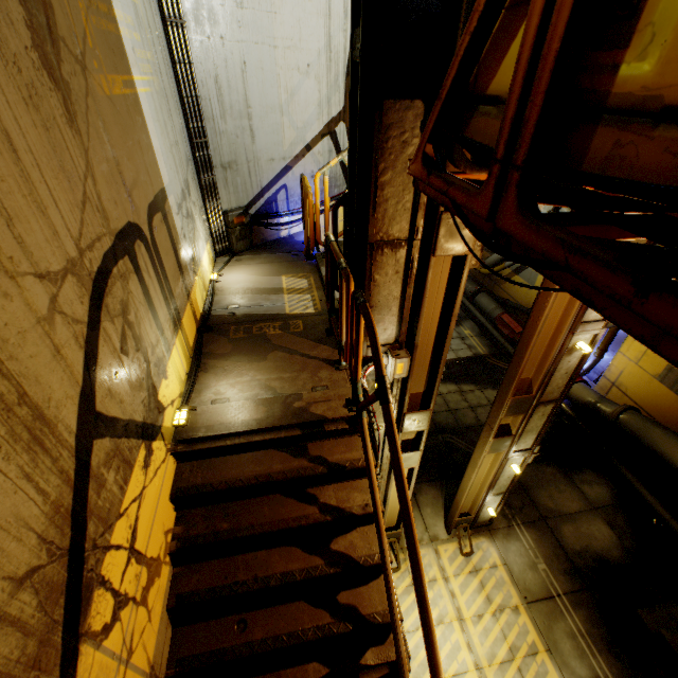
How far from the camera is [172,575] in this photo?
3.02 m

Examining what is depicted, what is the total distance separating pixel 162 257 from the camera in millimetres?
3664

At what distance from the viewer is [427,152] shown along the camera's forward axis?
2365 millimetres

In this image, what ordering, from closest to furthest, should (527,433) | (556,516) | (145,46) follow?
1. (145,46)
2. (527,433)
3. (556,516)

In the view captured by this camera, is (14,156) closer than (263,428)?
Yes

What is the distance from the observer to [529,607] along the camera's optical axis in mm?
7133

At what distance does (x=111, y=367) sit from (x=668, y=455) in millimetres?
11958

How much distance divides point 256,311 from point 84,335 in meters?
3.09

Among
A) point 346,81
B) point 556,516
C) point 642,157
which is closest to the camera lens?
point 642,157

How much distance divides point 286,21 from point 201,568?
8002 millimetres

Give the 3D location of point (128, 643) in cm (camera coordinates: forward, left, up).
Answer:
(222, 138, -200)

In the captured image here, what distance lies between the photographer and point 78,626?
5.84 feet

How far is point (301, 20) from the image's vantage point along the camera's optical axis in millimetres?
5977

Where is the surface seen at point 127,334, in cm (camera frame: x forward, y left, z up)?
(267, 167, 4)

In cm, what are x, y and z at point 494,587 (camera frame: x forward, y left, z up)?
(741, -339, -543)

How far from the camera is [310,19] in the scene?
240 inches

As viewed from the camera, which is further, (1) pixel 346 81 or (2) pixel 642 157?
(1) pixel 346 81

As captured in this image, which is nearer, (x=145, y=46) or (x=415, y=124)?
(x=415, y=124)

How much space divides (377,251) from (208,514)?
3072 millimetres

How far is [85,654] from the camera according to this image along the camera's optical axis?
1.80 metres

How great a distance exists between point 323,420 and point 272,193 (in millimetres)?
5361

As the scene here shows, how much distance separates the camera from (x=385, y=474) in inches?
245

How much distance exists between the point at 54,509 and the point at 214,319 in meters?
3.50
